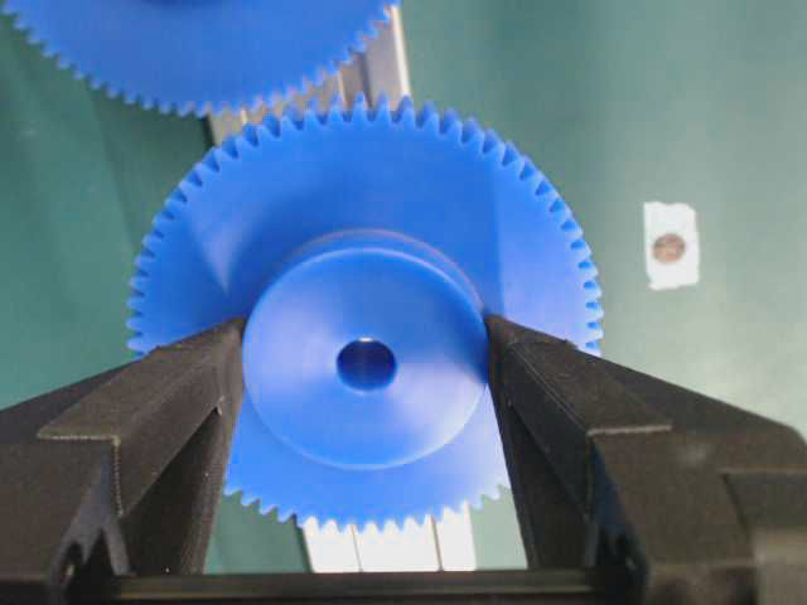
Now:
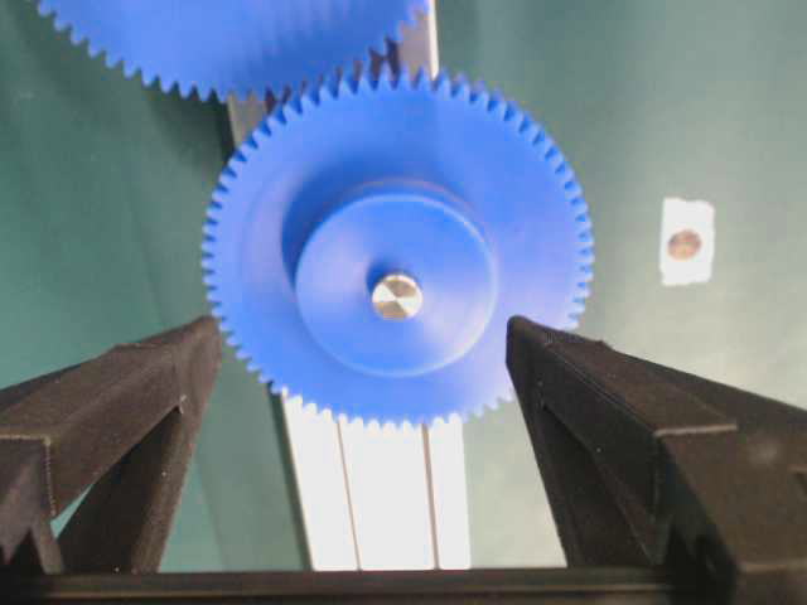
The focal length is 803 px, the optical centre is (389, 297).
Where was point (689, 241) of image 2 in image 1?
[673, 244]
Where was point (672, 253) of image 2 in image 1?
[658, 258]
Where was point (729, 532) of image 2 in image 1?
on the gripper
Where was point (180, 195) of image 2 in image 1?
hidden
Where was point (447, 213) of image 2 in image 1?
moved
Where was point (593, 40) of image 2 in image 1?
[560, 51]
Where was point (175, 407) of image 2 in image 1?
on the gripper
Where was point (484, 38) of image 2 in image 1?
[455, 54]
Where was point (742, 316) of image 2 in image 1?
[734, 319]
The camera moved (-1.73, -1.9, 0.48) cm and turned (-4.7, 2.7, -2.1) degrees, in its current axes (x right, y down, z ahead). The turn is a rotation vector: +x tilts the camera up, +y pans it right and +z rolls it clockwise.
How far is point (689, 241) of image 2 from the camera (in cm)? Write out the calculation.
In image 1: (673, 244)
Lens distortion: small
Corrected for the turn = (673, 244) rotated by (4.7, -2.7, 2.1) degrees = (636, 188)
Parallax in x = 636 − 689 = -53 px
Pixels from centre = 636 − 389 = 247 px
Depth = (focal length × move right − pixels from centre × move ahead) ÷ parallax = (803 × (-1.73) − 247 × 0.48) ÷ (-53) = (-1389.19 − 118.56) ÷ (-53) = -1507.75 ÷ (-53) = 28.4 cm
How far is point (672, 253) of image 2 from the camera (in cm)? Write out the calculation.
In image 1: (658, 258)
Lens distortion: small
Corrected for the turn = (658, 258) rotated by (4.7, -2.7, 2.1) degrees = (621, 202)
Parallax in x = 621 − 672 = -51 px
Pixels from centre = 621 − 389 = 232 px
Depth = (focal length × move right − pixels from centre × move ahead) ÷ parallax = (803 × (-1.73) − 232 × 0.48) ÷ (-51) = (-1389.19 − 111.36) ÷ (-51) = -1500.55 ÷ (-51) = 29.4 cm
